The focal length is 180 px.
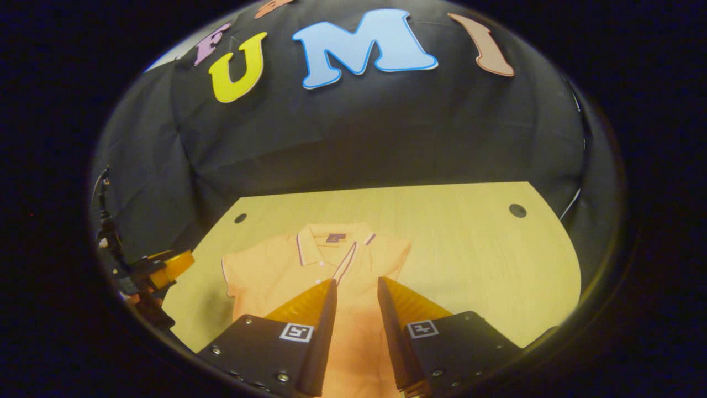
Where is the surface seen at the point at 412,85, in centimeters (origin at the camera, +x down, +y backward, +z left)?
(-33.5, -33.1, -14.5)

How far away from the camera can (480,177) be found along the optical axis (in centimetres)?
44.3

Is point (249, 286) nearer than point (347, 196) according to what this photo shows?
Yes

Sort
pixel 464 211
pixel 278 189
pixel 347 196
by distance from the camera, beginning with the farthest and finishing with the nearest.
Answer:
1. pixel 278 189
2. pixel 347 196
3. pixel 464 211

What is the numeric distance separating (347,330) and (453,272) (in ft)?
0.65

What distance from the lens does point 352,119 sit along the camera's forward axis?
423mm

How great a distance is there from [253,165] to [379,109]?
48.0 cm

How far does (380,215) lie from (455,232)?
7.25 inches

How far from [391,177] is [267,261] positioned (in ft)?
1.38

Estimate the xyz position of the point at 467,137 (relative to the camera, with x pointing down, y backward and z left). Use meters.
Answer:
(-0.205, -0.384, -0.311)

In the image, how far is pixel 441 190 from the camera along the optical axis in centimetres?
46.3

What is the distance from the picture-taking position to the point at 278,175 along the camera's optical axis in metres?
0.58

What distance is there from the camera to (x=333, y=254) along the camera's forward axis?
13.07 inches

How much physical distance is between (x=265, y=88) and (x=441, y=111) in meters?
0.52

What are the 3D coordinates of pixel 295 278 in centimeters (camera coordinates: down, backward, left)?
(15.6, -28.5, 10.8)

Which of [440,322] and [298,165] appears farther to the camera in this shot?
[298,165]

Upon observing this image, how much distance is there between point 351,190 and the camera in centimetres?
55.9

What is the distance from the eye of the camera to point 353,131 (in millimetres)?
444

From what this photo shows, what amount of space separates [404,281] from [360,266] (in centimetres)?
8.0

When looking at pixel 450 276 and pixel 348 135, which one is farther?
pixel 348 135

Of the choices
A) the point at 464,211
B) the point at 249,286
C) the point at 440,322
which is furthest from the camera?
the point at 464,211

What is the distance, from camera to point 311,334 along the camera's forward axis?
0.06 m

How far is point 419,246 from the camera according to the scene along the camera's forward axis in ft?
1.03
